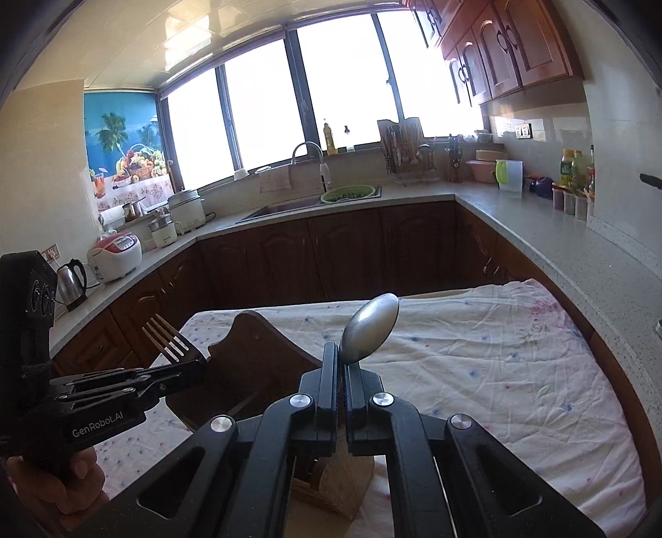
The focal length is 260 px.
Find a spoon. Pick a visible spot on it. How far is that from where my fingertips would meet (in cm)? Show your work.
Where the fingertips would meet: pixel (338, 354), depth ≈ 12.9 cm
Spoon: pixel (368, 327), depth ≈ 10.9 cm
Forward = object depth - fingertip depth = 10.9 - 12.9 = -2.0 cm
Right of the fingertips ≈ 1.3 cm
Down from the fingertips ≈ -1.8 cm
Straight-line distance = √(forward² + right² + down²) = √((-2.0)² + 1.3² + (-1.8)²) = 3.0 cm
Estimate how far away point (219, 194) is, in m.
1.785
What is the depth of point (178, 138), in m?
1.728
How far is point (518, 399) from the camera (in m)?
0.221
